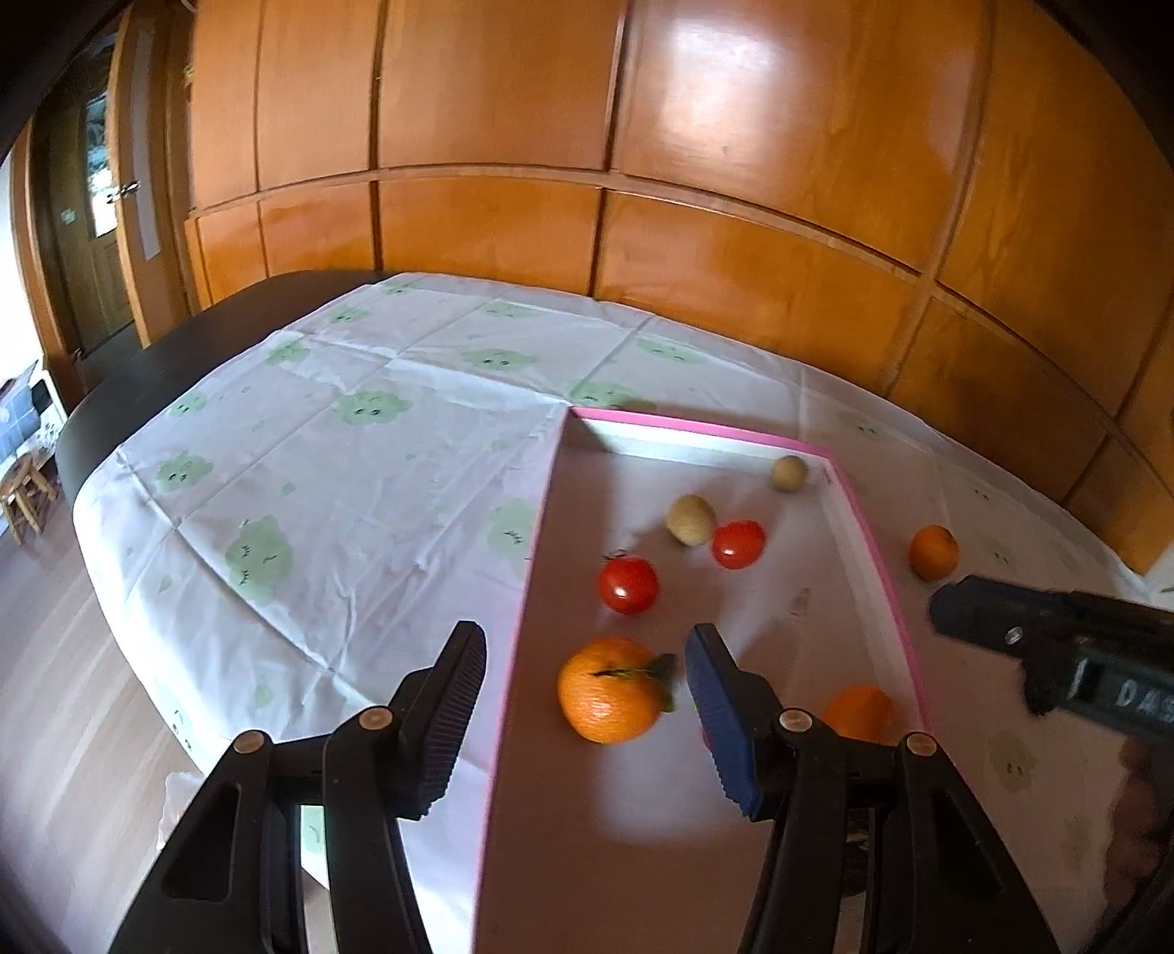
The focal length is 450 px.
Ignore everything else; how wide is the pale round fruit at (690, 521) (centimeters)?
~2.6 cm

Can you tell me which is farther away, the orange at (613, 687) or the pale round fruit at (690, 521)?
the pale round fruit

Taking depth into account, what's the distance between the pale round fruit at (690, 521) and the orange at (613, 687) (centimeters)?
~10.9 cm

